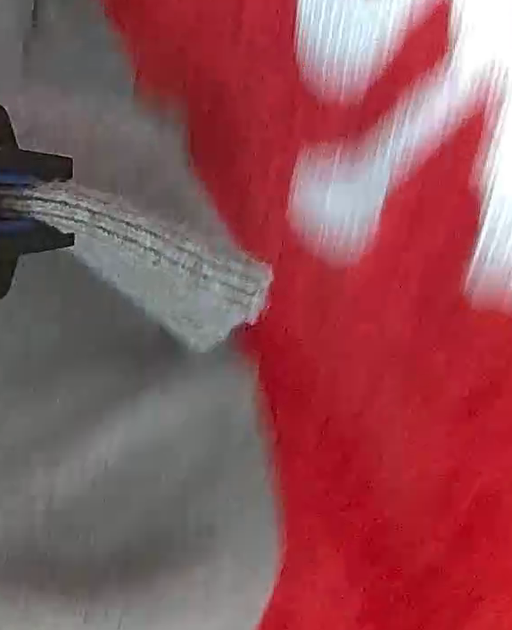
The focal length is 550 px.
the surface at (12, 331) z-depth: 5.6 inches.
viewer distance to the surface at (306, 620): 6.6 inches.
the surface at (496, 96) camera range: 4.7 inches.
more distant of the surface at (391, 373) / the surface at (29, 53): The surface at (29, 53).
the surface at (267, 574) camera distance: 6.2 inches.
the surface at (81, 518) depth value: 5.6 inches.
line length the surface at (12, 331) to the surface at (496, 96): 5.6 inches.
